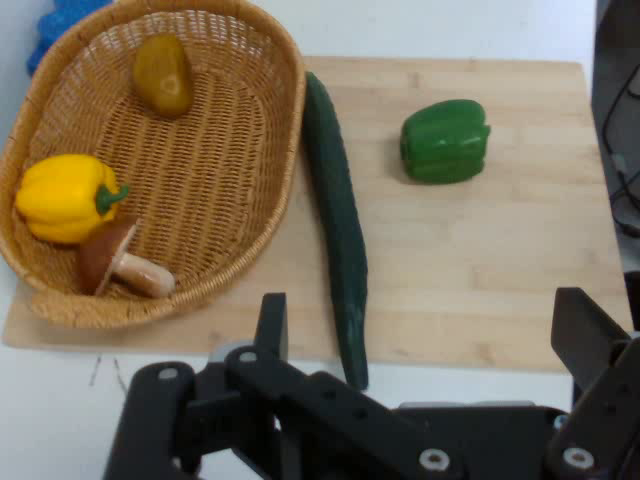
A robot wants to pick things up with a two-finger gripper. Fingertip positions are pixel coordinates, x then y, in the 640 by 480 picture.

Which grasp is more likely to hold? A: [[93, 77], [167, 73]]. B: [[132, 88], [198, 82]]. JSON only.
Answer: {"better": "B", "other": "finger_hits_object"}

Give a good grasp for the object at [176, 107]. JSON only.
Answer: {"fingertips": [[128, 82], [203, 80]]}

